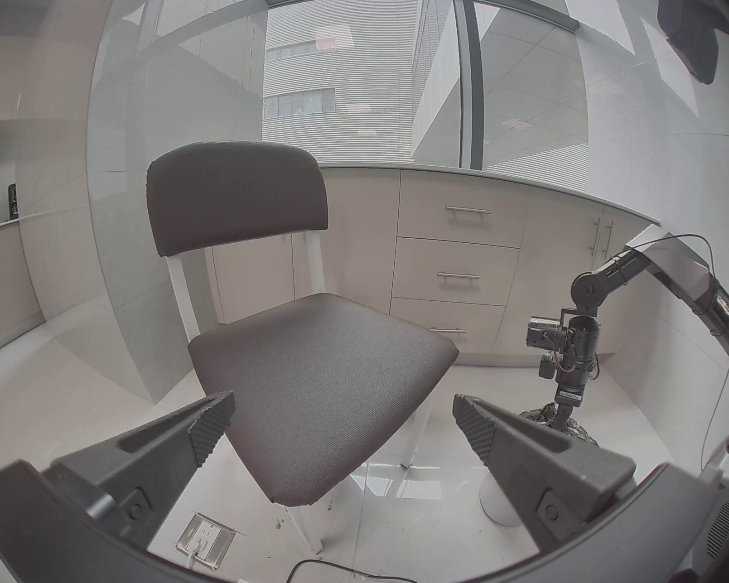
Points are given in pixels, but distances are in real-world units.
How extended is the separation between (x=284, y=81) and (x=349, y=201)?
3.310 ft

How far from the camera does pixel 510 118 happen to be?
3.072 ft

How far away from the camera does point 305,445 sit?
214 millimetres

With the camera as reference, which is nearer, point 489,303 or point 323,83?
point 489,303

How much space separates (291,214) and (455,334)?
2.502 feet

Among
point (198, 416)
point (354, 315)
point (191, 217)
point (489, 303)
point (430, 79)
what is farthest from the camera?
point (430, 79)

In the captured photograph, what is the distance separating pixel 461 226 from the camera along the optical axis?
75.0cm

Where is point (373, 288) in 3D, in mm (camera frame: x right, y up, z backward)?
(33, 11, -868)

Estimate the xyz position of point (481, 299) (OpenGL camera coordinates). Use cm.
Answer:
(44.1, -3.2, -84.6)

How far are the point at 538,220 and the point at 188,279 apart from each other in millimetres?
1333

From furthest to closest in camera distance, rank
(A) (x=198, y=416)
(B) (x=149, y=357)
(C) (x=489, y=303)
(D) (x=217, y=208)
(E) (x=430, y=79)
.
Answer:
(E) (x=430, y=79) > (C) (x=489, y=303) > (B) (x=149, y=357) > (D) (x=217, y=208) > (A) (x=198, y=416)

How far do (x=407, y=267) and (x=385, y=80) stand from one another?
102.4cm

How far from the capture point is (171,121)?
0.53 metres

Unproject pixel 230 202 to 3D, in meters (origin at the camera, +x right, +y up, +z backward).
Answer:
(-0.245, 0.165, -0.373)

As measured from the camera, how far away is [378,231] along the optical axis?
0.79 meters

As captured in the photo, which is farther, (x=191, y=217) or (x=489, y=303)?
(x=489, y=303)

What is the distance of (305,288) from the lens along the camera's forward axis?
89.7cm

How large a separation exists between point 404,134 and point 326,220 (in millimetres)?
869

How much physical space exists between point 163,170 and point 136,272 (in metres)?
0.49

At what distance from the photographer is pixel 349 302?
568mm

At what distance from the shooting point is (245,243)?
0.83 meters

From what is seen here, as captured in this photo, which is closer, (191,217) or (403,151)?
(191,217)

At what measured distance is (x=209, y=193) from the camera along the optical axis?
338 millimetres
